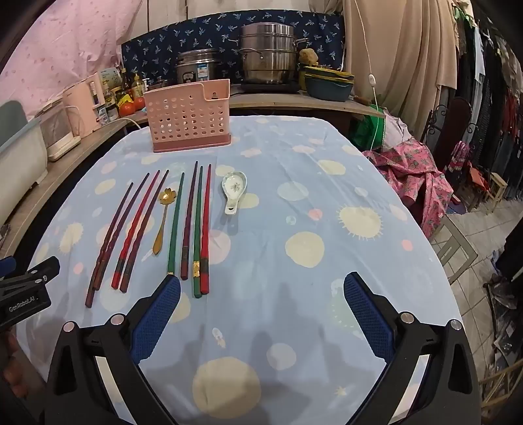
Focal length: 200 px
I want to know how far the pink cloth is from the camera. I need it in centimeters.
72.0 centimetres

Is the white ceramic spoon at [234, 190]'s width under 7 centimetres?
yes

How far away from the viewer does the gold flower-shaped spoon at [163, 216] sit, in centimeters?
25.8 centimetres

What's the range from the camera to the pink perforated utensil holder, in centimeters?
35.8 centimetres

